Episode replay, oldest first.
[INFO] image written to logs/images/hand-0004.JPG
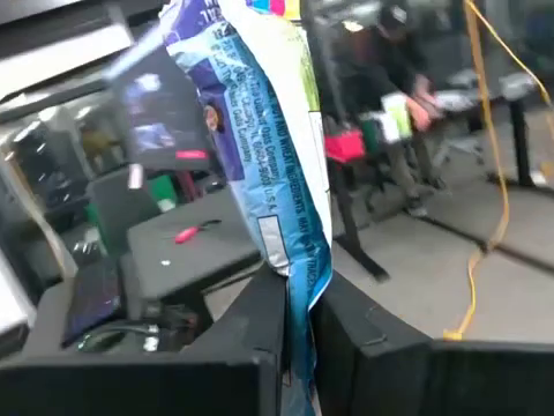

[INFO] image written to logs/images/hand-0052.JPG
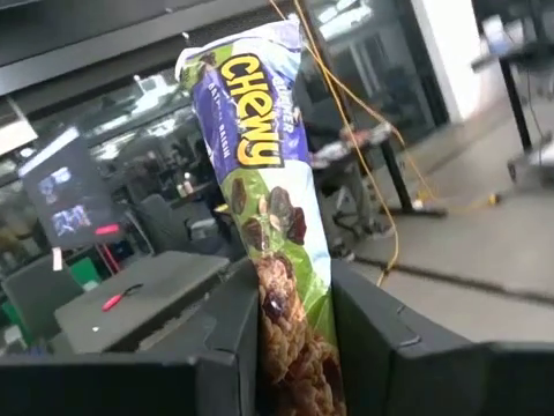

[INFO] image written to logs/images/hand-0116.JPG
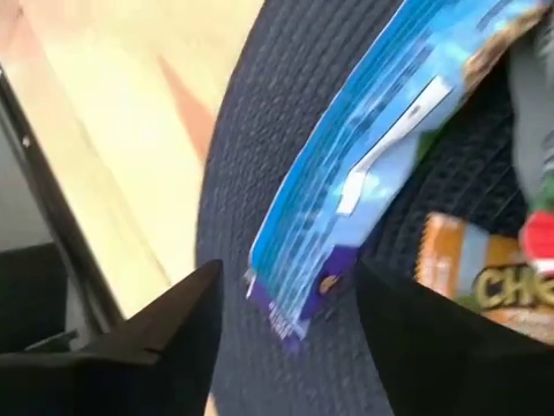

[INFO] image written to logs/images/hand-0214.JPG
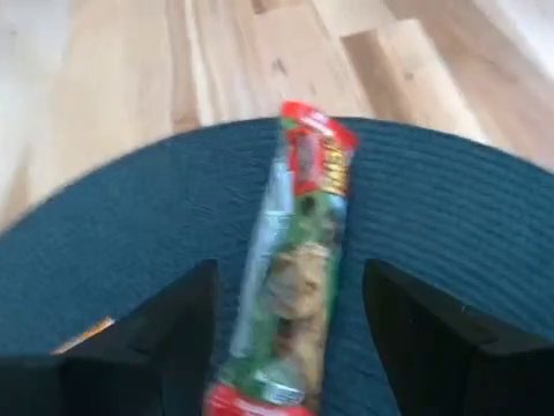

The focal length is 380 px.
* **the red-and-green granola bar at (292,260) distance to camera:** 0.13 metres
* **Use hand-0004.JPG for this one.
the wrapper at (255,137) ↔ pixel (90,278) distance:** 1.15 metres
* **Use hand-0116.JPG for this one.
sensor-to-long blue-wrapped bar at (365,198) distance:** 0.11 metres
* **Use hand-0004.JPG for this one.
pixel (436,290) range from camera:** 2.04 metres
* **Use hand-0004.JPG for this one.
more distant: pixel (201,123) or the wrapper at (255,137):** pixel (201,123)
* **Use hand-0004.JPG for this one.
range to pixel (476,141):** 3.61 metres
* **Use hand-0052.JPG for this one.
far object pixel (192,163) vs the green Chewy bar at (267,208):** pixel (192,163)
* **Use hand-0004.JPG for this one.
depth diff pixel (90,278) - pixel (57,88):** -1.73 metres
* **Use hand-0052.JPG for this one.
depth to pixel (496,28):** 2.62 metres
